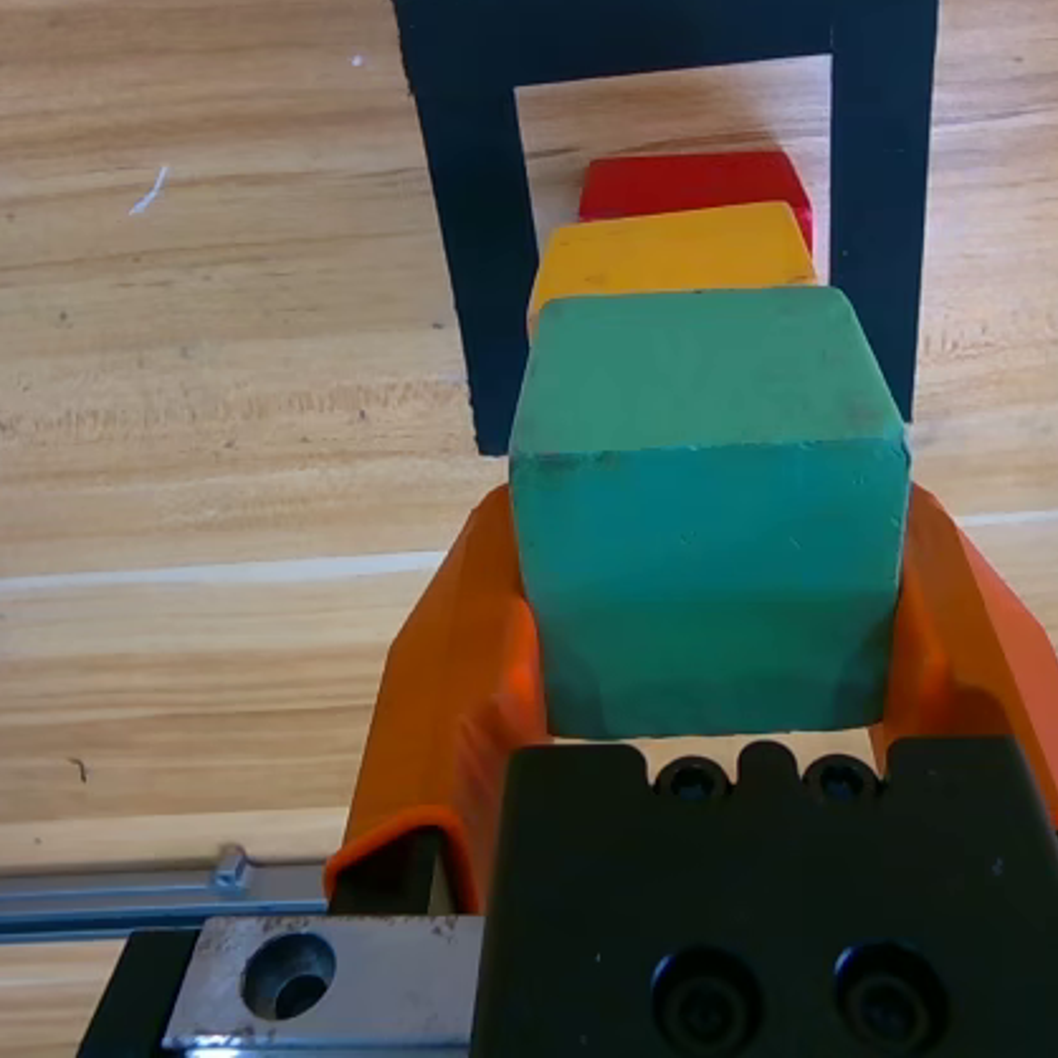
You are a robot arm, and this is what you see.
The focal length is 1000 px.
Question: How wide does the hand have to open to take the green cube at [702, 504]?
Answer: Roughly 42 mm.

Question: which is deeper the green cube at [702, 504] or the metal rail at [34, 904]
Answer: The metal rail.

